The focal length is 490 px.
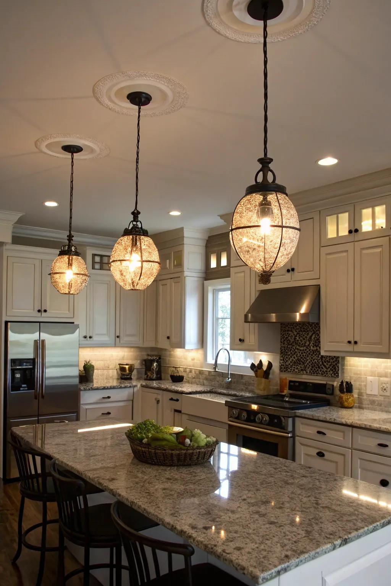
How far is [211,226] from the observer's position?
5832mm

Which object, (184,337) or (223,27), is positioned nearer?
(223,27)

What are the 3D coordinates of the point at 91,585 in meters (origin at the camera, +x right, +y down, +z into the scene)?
(-0.63, 1.77, 2.98)

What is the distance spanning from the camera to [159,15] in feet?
6.19

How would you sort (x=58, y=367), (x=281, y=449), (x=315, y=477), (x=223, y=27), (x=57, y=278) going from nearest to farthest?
(x=223, y=27), (x=315, y=477), (x=57, y=278), (x=281, y=449), (x=58, y=367)

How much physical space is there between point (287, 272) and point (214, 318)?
173cm

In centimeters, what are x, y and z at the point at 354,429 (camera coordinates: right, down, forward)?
(114, 98, 354)

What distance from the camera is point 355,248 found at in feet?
12.9

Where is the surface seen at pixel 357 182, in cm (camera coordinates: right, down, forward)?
(126, -86, 383)

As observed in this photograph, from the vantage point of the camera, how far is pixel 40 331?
5.51 m

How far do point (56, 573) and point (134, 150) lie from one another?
284 cm

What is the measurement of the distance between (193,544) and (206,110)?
83.7 inches

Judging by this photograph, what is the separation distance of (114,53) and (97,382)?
481 centimetres

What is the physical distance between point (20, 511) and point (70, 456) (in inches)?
39.4

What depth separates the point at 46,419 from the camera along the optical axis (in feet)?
17.9

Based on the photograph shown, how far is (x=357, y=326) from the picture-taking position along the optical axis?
3865 millimetres

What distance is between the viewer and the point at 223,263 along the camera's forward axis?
5.82 m

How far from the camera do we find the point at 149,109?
2.69 meters

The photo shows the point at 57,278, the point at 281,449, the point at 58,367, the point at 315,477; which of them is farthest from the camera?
the point at 58,367

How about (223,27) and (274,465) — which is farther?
(274,465)

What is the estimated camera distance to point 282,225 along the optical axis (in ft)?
5.74

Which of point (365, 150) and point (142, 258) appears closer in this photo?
point (142, 258)

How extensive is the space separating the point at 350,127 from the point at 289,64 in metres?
0.83
